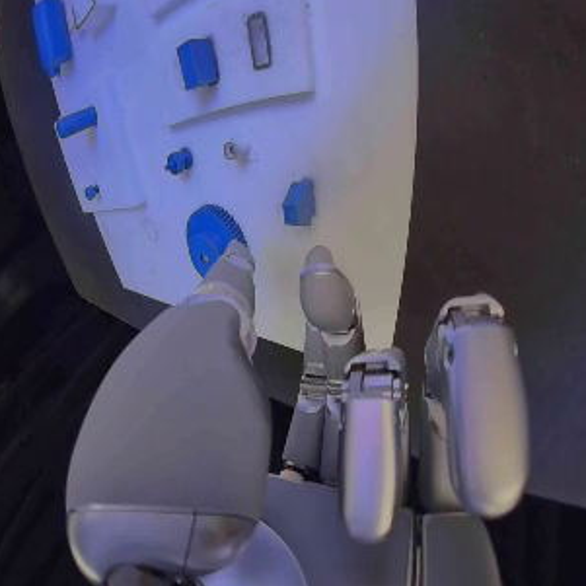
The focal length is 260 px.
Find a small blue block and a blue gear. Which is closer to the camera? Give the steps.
Small blue block: pixel (298, 209), depth ~ 13.7 cm
Blue gear: pixel (211, 228), depth ~ 19.2 cm
Compare the depths: 13.7 < 19.2
Answer: small blue block
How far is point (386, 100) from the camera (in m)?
0.105
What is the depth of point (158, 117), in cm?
16.9
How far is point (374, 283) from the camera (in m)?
0.165
